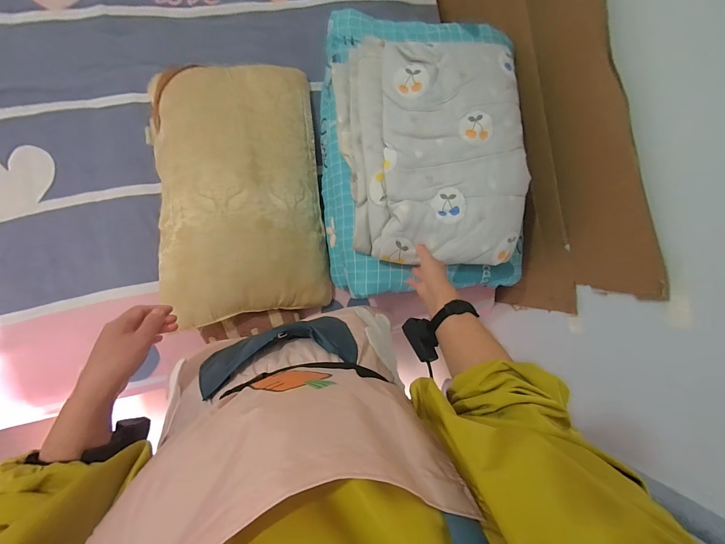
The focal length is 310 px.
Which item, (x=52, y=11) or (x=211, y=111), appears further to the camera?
(x=52, y=11)

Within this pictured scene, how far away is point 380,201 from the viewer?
24.31 inches

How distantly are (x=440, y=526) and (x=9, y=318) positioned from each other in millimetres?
1084

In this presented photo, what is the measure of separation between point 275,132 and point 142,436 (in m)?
0.68

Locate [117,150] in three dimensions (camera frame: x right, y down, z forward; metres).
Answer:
(-0.681, -0.340, 0.860)

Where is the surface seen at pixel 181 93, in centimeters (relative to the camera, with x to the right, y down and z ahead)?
(-40.9, -40.5, 70.0)

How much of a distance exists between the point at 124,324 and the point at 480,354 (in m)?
0.45

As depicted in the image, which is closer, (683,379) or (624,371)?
(683,379)

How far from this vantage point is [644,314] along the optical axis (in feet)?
2.00

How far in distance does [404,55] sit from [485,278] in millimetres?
508

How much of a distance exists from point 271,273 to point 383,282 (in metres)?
0.28

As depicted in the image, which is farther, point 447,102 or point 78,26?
point 78,26

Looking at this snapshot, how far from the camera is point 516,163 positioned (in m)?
0.61

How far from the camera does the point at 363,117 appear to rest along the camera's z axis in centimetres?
63.3

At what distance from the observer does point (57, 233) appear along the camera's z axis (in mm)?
781

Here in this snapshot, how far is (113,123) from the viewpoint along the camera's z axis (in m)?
0.85

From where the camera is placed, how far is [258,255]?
715 mm

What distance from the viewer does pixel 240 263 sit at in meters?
0.69

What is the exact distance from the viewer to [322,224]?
835 mm

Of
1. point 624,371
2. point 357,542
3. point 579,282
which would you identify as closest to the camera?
point 357,542

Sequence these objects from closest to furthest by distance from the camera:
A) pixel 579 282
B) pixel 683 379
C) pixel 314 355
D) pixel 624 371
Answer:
pixel 314 355
pixel 683 379
pixel 624 371
pixel 579 282

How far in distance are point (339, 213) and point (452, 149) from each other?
270 millimetres

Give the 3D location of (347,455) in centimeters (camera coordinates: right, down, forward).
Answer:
(-0.8, 9.8, 16.6)
